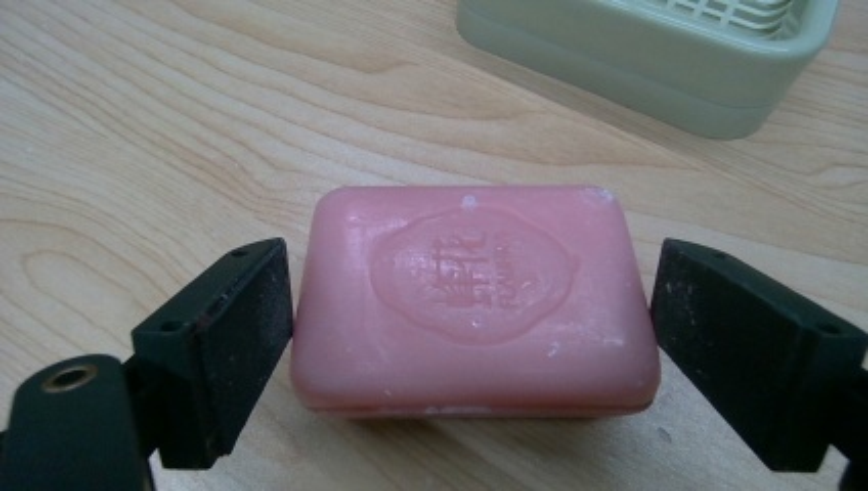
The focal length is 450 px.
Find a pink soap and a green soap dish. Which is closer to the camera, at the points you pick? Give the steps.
Pink soap: pixel (475, 297), depth ~ 8.2 cm
Green soap dish: pixel (656, 62), depth ~ 14.4 cm
Comparison: 8.2 < 14.4
Answer: pink soap
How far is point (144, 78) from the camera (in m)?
0.17
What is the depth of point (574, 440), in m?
0.11
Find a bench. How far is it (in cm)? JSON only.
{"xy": [154, 123], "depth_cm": 15.7}
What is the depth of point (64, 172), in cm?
14.7
